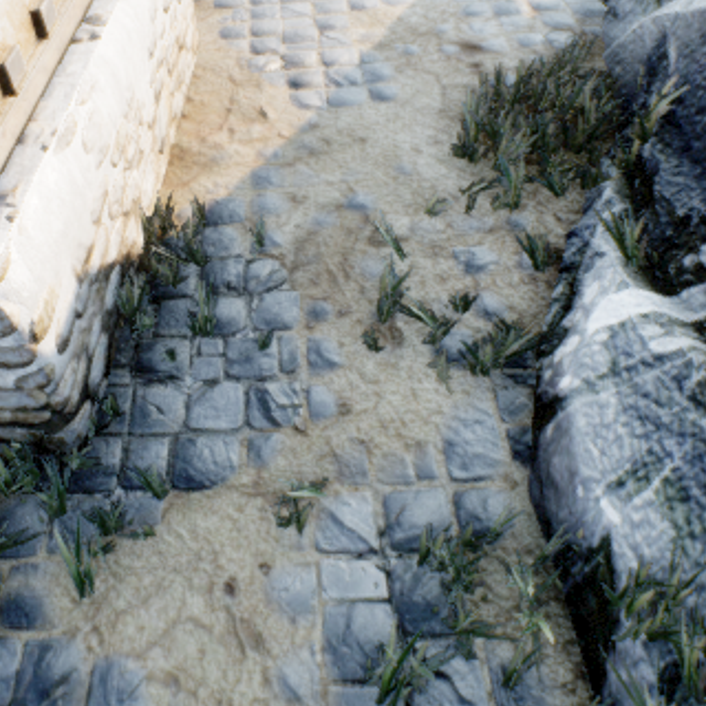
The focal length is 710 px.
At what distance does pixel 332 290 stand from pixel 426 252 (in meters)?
0.52

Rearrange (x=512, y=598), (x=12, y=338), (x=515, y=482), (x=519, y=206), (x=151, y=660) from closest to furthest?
(x=12, y=338), (x=151, y=660), (x=512, y=598), (x=515, y=482), (x=519, y=206)

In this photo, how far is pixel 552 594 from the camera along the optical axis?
262cm

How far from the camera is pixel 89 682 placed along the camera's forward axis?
7.70 feet

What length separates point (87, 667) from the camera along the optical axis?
2.37 m

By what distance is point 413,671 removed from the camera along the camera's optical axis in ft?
7.70

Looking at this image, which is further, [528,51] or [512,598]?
[528,51]

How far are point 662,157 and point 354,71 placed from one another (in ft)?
6.39

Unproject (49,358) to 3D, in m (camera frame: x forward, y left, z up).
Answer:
(2.38, 1.08, -0.02)

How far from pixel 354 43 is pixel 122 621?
3941 millimetres

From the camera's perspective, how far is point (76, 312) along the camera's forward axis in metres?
2.60

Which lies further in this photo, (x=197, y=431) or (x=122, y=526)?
(x=197, y=431)

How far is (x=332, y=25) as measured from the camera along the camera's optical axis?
4937mm

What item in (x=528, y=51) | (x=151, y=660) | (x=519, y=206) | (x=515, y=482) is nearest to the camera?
(x=151, y=660)

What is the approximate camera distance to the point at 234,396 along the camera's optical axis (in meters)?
3.02

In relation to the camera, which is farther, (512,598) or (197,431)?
(197,431)

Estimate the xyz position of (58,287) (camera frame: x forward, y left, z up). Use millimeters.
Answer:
(2405, 1067, 233)

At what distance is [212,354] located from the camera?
10.3 ft

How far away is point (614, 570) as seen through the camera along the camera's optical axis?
8.08ft

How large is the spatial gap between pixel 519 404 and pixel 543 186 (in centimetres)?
122

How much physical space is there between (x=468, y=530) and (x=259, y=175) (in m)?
2.23

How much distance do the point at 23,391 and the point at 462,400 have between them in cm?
172

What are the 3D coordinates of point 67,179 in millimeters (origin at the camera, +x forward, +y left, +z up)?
(2480, 1086, 657)
